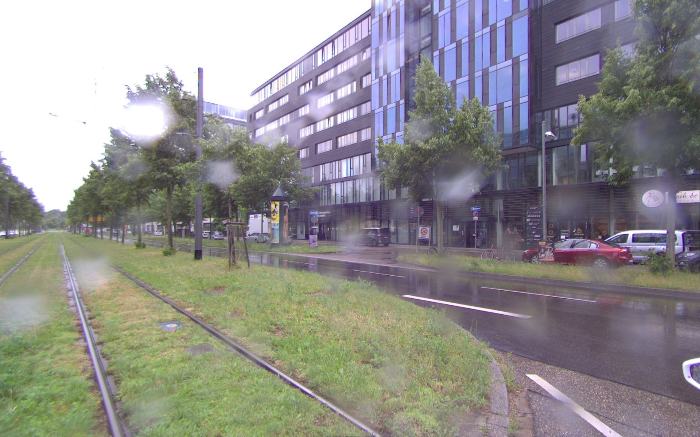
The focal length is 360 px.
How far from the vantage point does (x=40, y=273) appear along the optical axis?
40.2 ft

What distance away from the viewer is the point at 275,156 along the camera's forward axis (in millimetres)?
34068

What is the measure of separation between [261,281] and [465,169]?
13644 mm

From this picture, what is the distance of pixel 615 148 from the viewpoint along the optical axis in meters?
13.1

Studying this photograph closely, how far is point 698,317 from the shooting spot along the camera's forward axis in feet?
31.8

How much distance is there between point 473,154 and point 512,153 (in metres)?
16.2

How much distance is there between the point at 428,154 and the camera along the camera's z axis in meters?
18.3

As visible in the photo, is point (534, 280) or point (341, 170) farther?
point (341, 170)

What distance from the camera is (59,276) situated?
1148cm

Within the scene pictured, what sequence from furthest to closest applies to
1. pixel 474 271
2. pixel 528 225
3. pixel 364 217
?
1. pixel 364 217
2. pixel 528 225
3. pixel 474 271

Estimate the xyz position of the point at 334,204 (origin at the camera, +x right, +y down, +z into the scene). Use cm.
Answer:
(-256, -222, 5045)

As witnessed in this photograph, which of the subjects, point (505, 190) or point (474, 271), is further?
point (505, 190)

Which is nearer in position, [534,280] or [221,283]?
[221,283]

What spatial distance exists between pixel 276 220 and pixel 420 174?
1412cm

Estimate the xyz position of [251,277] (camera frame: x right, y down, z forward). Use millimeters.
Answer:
(-2945, 1570, 10448)

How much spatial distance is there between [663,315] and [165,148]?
77.9ft

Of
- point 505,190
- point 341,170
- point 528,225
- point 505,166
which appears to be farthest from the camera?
point 341,170

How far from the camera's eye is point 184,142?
21.1 meters

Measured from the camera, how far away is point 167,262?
15.4 meters

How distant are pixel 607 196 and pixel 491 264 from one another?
16590mm

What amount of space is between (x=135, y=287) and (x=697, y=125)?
16.6 m

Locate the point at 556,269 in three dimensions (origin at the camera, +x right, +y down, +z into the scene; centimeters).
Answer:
(767, 174, 1353)

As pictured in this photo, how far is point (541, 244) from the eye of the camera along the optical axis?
16.4 meters
